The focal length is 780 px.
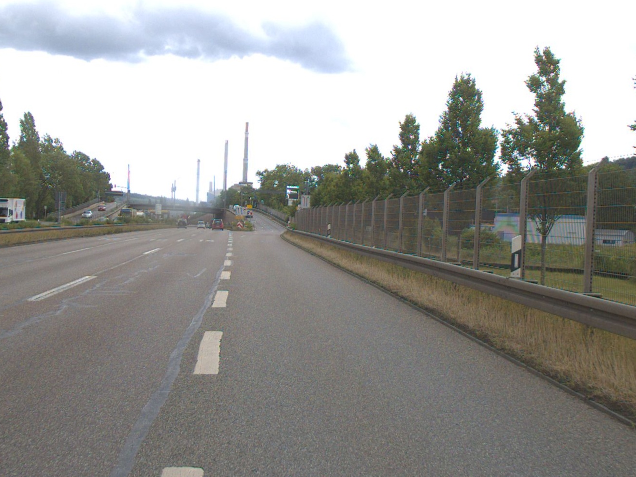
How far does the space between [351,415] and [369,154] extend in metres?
38.6

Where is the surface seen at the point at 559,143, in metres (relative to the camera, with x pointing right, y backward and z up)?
(6.04, -19.69, 2.26)

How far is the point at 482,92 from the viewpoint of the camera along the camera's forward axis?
28540mm

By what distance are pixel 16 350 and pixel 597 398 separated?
6.18 metres

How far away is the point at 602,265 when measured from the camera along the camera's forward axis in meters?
10.2

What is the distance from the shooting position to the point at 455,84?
28396 mm

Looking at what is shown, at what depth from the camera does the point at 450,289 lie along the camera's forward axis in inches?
585

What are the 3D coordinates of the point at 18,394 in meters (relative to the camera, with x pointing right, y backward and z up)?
(-2.60, -6.72, -1.29)

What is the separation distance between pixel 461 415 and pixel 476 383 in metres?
1.30

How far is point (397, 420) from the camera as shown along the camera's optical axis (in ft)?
20.2

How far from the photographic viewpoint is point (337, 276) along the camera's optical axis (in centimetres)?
2186

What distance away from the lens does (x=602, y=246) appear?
10.2 metres

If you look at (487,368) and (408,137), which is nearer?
(487,368)

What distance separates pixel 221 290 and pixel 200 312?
4.05 metres

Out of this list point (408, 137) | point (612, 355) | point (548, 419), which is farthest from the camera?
point (408, 137)

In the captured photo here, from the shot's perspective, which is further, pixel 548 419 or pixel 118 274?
pixel 118 274

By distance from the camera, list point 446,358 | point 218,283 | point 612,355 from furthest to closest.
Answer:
point 218,283 > point 446,358 > point 612,355

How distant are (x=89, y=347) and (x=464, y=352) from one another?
4.48m

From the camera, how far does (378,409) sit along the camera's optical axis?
21.3ft

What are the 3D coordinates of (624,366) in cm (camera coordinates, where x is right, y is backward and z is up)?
(289, -751, -115)

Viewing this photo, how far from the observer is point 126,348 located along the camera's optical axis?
9.13 metres

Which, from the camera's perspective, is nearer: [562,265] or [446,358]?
[446,358]

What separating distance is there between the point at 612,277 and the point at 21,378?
7.01 metres
